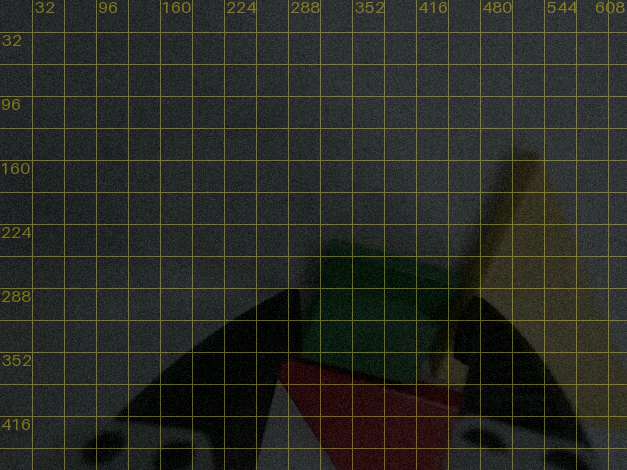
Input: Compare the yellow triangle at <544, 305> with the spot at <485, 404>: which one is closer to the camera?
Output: The nearer one is the spot at <485, 404>.
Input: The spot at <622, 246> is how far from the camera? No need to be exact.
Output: 120 mm from the camera.
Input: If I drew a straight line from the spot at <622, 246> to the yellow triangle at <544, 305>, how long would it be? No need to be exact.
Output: 26 mm or so.
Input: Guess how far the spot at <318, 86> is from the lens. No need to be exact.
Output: Its depth is about 105 mm.
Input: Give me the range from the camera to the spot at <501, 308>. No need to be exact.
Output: 122 mm, roughly.
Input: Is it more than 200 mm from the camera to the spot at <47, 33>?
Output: No.
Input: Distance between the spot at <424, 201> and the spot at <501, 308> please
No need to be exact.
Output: I'd say 37 mm.
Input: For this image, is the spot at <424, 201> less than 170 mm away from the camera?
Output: Yes.
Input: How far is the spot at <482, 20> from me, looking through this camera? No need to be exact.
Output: Around 100 mm.
